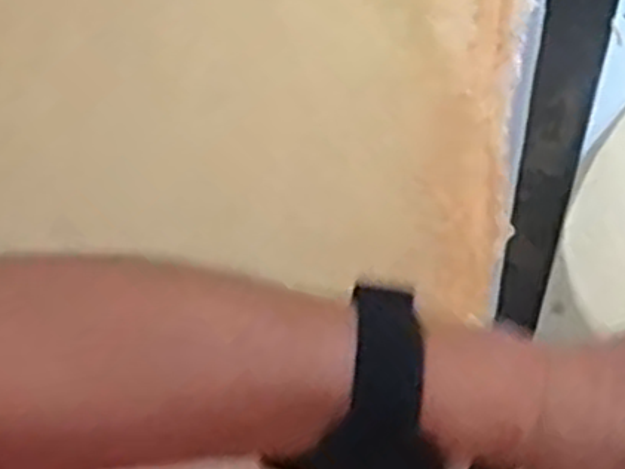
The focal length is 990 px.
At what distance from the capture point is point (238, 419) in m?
0.32

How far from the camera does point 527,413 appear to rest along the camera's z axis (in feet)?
1.05

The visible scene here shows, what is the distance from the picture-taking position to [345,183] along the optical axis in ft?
1.64

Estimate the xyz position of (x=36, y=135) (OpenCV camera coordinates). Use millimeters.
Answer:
(-142, -52, 535)

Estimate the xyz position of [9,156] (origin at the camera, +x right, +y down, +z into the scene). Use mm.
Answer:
(-153, -41, 530)

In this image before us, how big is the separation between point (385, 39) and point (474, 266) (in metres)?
0.14

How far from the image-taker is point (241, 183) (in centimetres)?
49.8

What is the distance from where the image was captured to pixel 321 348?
0.33 m

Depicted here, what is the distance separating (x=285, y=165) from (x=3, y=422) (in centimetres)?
23.0

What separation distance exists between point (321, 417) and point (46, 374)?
3.24 inches

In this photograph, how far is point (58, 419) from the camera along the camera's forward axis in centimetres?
30.8

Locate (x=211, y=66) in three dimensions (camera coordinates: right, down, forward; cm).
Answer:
(-5.4, -9.1, 54.1)

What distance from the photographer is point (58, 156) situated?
1.723 feet

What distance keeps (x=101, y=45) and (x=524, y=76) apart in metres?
0.26

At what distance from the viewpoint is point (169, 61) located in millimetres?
547

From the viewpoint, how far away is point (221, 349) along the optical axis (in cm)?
32.2
